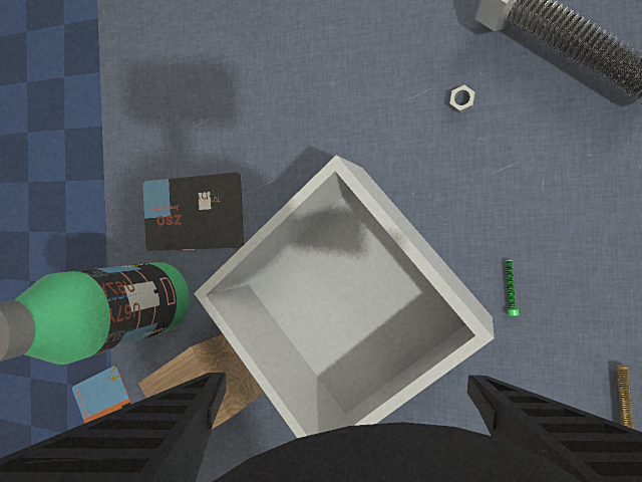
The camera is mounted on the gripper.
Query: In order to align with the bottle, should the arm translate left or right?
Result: left
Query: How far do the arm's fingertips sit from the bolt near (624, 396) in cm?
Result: 19.4
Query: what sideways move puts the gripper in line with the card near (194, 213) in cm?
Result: left: 9.9
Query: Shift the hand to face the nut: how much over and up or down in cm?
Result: right: 7.5, up: 10.2
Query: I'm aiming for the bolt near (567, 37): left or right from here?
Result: right
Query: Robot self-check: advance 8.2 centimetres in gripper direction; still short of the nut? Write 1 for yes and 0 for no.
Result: 1
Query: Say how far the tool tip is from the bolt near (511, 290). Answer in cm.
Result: 16.6
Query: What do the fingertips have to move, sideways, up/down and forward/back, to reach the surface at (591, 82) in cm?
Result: right: 14.2, up: 10.5, forward: 13.6
